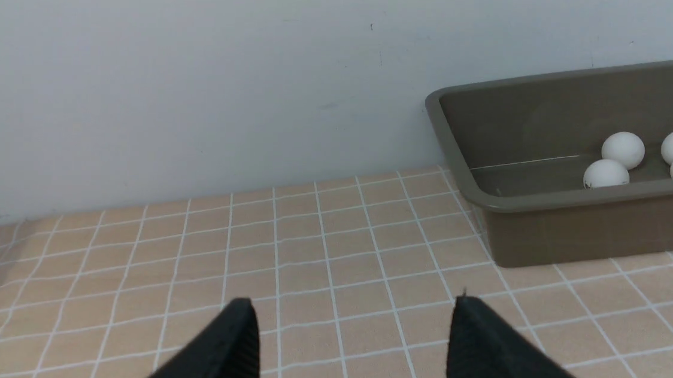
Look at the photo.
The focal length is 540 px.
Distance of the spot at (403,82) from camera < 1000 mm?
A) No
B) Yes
B)
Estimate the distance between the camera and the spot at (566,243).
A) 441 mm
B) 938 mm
A)
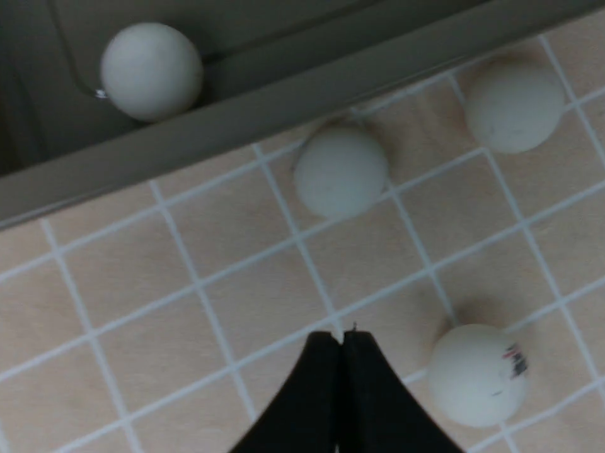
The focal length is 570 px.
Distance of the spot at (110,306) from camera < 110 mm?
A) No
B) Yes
A)
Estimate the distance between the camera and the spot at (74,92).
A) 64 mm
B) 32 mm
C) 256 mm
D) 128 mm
C)
